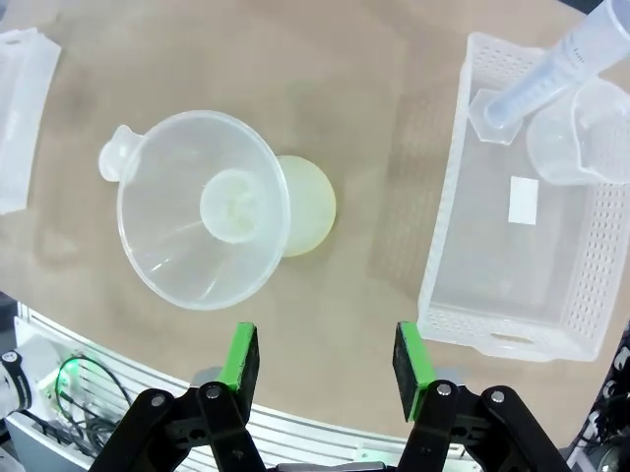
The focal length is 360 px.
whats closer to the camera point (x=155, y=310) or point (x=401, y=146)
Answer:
point (x=401, y=146)
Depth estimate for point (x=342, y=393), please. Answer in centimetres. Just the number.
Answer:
39.5
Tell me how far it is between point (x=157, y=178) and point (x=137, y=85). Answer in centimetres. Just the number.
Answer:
30.0
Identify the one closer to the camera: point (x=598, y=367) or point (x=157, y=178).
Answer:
point (x=157, y=178)
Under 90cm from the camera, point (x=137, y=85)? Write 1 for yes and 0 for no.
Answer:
1
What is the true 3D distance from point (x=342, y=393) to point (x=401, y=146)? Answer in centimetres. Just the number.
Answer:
28.7
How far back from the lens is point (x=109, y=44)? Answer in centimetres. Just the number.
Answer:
38.6
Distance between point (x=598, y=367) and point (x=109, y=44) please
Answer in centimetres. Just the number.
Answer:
79.8
